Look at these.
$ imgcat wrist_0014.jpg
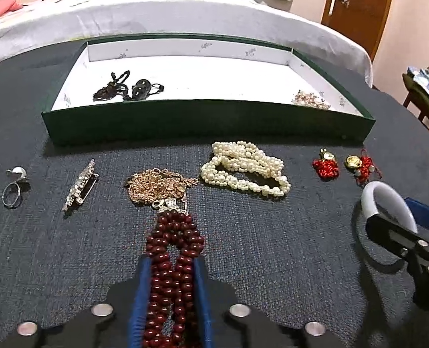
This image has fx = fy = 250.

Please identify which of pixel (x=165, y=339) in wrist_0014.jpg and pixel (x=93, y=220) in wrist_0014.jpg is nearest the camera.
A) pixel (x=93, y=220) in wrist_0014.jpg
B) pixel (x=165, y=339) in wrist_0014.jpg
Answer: B
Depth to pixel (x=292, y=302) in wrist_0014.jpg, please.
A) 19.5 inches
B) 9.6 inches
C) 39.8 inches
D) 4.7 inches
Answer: D
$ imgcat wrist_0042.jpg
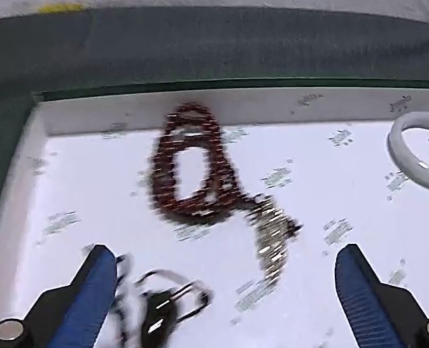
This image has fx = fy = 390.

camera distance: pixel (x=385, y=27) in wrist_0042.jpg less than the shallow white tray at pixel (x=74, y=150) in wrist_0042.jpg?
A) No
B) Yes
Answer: A
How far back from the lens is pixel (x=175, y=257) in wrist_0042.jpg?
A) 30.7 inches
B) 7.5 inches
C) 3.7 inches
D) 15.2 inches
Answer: B
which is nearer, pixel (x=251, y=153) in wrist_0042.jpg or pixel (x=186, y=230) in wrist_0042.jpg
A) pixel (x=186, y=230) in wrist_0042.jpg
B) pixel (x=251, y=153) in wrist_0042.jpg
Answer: A
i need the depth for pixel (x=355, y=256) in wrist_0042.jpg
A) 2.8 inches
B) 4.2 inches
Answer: B
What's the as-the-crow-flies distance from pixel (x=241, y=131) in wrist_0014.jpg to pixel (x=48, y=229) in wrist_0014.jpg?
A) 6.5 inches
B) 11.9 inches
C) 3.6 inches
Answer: A
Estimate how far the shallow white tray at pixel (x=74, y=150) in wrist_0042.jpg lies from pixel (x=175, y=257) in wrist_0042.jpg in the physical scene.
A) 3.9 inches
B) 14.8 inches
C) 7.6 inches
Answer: A
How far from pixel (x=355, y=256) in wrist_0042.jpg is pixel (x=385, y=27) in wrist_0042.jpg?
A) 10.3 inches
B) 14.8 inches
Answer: B
